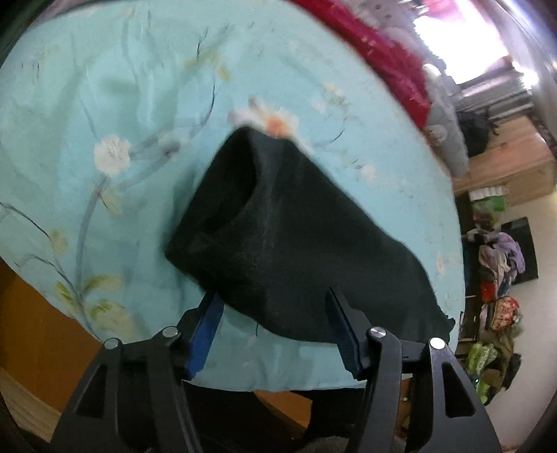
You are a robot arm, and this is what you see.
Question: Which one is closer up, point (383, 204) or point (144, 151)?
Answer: Point (144, 151)

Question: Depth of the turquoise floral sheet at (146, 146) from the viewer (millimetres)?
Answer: 128 millimetres

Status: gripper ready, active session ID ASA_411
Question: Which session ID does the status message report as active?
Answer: The active session ID is ASA_411.

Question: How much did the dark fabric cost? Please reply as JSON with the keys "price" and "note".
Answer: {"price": null, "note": "The photo doesn't show what the fabric cost, so I can't tell."}

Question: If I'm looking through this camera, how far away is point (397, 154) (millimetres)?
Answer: 437 millimetres

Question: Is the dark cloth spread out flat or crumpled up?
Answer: Crumpled up

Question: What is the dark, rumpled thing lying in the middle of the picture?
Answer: A piece of dark cloth

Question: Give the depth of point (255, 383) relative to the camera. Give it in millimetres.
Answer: 147 millimetres

